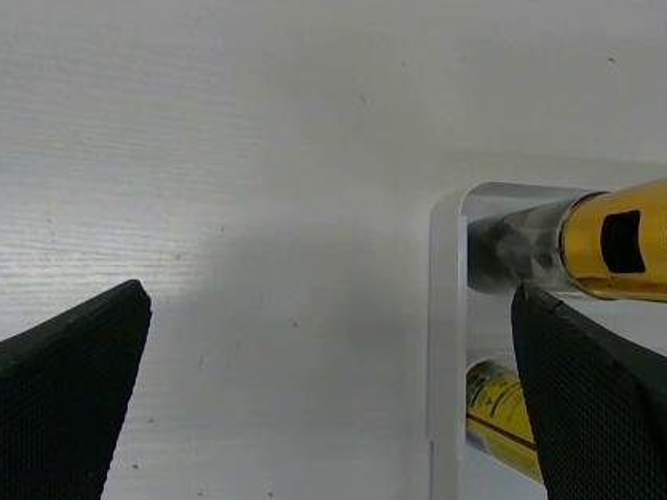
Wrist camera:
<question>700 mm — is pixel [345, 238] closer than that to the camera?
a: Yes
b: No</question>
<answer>a</answer>
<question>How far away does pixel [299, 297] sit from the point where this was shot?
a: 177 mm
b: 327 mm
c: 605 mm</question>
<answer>b</answer>
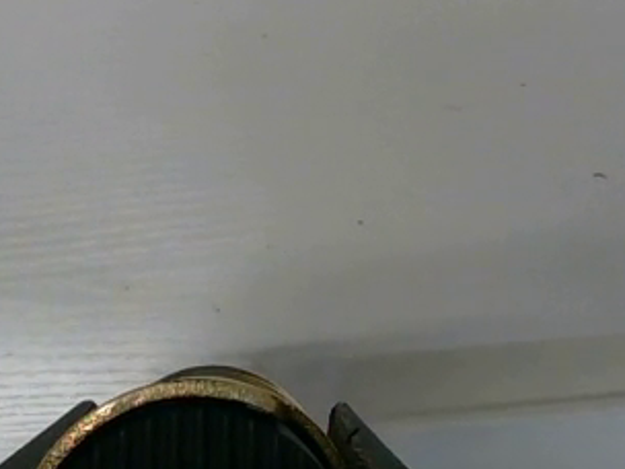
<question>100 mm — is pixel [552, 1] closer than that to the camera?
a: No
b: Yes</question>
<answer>a</answer>
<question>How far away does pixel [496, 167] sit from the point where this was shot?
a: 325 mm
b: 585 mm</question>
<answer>a</answer>
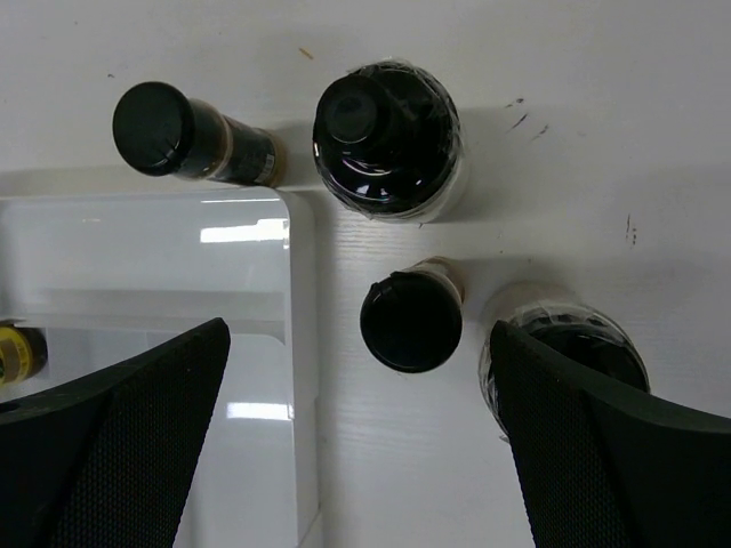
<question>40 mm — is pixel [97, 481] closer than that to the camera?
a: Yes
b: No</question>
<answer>b</answer>
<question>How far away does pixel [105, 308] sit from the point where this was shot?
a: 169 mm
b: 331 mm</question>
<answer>b</answer>
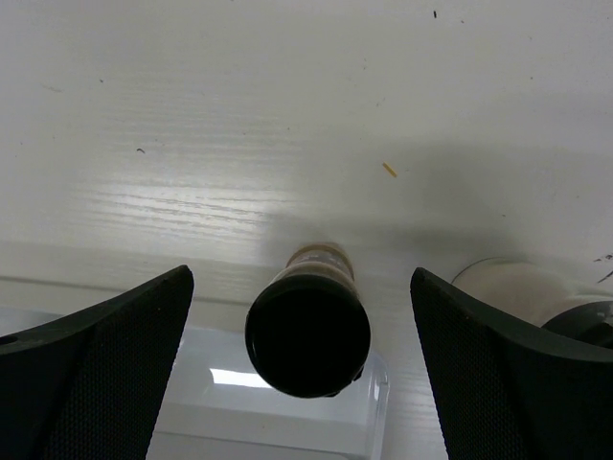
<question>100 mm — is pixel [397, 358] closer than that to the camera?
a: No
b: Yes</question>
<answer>a</answer>
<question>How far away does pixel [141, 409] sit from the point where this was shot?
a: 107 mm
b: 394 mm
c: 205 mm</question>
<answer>a</answer>
